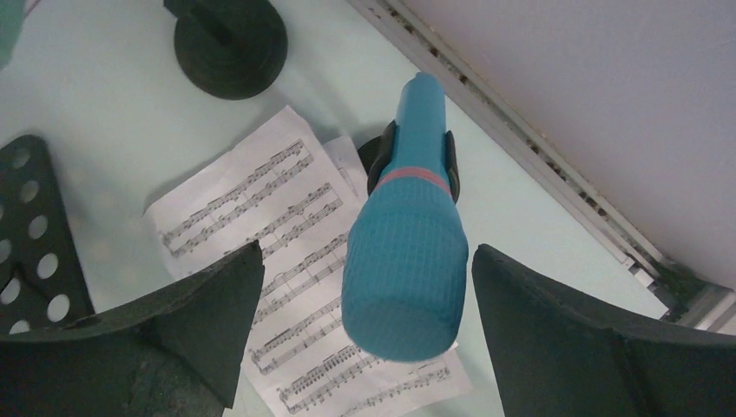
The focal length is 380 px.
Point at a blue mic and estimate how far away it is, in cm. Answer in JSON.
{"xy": [408, 252], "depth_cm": 11.4}
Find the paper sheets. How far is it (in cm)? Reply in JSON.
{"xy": [286, 287], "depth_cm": 39.5}
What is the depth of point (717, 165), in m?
0.247
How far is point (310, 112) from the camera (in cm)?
38.4
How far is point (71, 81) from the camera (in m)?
0.389
